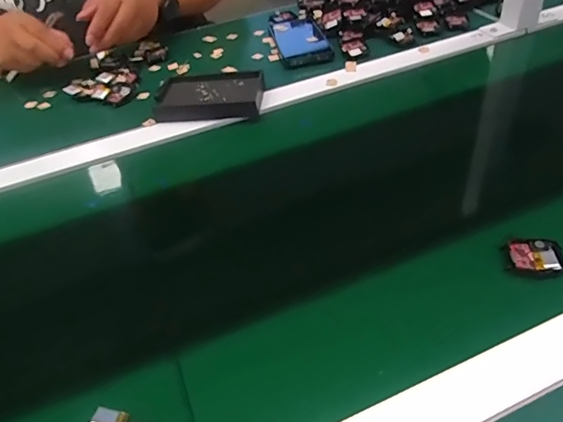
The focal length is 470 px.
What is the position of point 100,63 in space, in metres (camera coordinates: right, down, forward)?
(-0.287, -0.234, 0.762)

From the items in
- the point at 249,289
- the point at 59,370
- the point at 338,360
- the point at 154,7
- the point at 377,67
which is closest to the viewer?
the point at 338,360

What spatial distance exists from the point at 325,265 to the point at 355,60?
1.834 ft

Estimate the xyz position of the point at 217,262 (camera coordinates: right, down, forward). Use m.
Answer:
(-0.151, 0.121, 1.122)

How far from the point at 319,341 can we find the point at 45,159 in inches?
15.89

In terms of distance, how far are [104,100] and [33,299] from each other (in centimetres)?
45.7

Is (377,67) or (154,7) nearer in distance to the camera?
(377,67)

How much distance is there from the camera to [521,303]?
1.574 feet

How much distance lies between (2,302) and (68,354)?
159 mm

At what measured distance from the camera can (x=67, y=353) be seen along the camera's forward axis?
37.05 inches

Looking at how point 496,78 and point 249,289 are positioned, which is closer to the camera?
point 496,78

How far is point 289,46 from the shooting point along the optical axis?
0.753 m

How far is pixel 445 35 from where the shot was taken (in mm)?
741

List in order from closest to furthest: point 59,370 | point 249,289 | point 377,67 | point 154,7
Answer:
point 377,67 → point 154,7 → point 59,370 → point 249,289

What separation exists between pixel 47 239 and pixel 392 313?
710 millimetres

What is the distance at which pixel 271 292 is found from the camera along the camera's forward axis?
114.7cm

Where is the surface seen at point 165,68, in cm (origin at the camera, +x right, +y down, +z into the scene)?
(-18.3, -22.4, 75.5)

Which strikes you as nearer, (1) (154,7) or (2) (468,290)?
(2) (468,290)

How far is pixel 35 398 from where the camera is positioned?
0.855 metres

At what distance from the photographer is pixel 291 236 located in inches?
44.62

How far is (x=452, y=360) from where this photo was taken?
514 millimetres

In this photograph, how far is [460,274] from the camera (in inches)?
19.90

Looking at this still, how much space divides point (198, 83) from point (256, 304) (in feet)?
2.039
